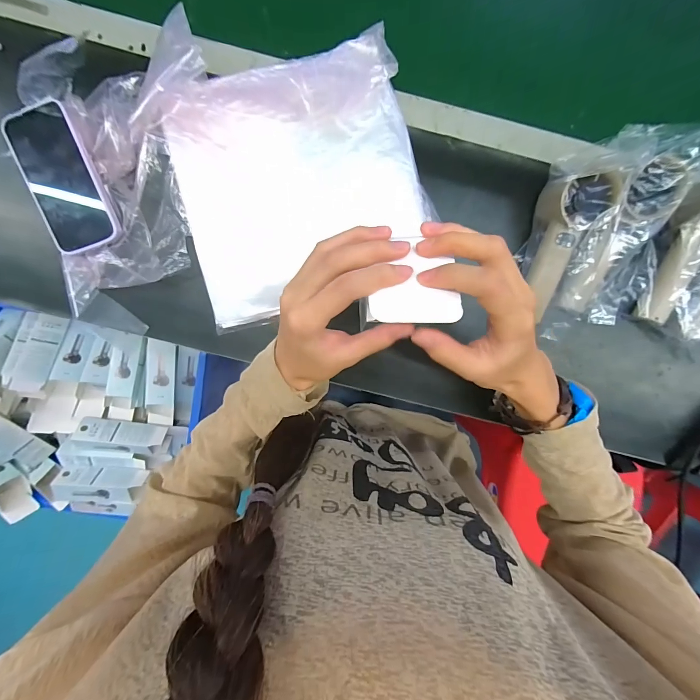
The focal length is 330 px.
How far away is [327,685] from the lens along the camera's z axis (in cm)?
15.8

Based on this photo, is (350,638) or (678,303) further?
(678,303)

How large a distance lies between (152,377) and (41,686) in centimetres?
70.3

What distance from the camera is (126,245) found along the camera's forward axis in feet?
1.234

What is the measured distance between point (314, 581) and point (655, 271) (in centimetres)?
45.3

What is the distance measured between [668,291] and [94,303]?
659 mm

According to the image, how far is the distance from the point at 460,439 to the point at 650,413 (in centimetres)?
24.0

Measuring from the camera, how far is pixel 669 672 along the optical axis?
198 mm

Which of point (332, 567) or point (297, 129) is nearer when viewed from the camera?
point (332, 567)

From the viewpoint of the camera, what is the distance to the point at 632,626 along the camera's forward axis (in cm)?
22.6

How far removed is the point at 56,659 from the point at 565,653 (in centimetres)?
28.1

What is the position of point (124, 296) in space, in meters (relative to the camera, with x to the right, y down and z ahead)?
(-0.266, -0.063, 0.388)

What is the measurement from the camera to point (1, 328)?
0.812 metres

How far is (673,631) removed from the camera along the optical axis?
22.6cm

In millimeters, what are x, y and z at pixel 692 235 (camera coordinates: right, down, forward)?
(351, -117, 337)

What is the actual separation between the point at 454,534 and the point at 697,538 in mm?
1529

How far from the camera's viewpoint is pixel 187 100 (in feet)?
1.060

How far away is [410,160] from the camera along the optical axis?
359 mm

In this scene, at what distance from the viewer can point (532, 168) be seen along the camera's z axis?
13.95 inches

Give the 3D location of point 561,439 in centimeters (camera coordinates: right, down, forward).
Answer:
(18.3, 7.8, 28.4)

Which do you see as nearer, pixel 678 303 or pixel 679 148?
pixel 679 148

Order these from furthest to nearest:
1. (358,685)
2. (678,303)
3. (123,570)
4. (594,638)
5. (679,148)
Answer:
(678,303)
(679,148)
(123,570)
(594,638)
(358,685)

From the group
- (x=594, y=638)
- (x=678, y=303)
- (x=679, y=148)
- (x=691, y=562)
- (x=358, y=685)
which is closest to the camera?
(x=358, y=685)
